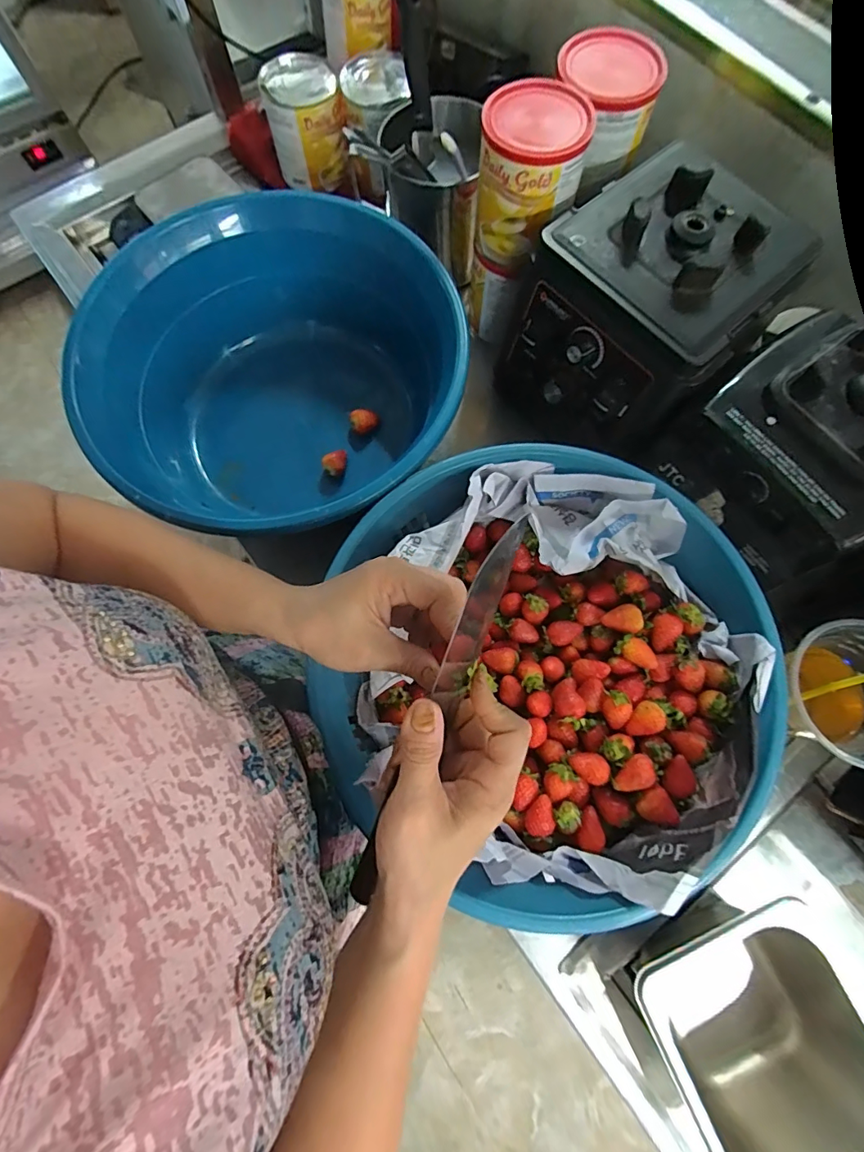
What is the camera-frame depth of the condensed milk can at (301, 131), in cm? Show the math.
Edge pixels: (291, 51), (321, 192)
True span across the line of sight ~ 19.6 cm
Span in pixels = sqrt((321 - 291)**2 + (192 - 51)**2) = 144 px
Focal length ~ 470 px
Depth = focal length * true span / span in pixels = 470 * 19.6 / 144 = 64.0 cm
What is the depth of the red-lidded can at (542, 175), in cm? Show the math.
Edge pixels: (528, 77), (518, 269)
True span across the line of sight ~ 19.1 cm
Span in pixels = sqrt((528 - 518)**2 + (269 - 77)**2) = 192 px
Depth = focal length * true span / span in pixels = 470 * 19.1 / 192 = 46.8 cm
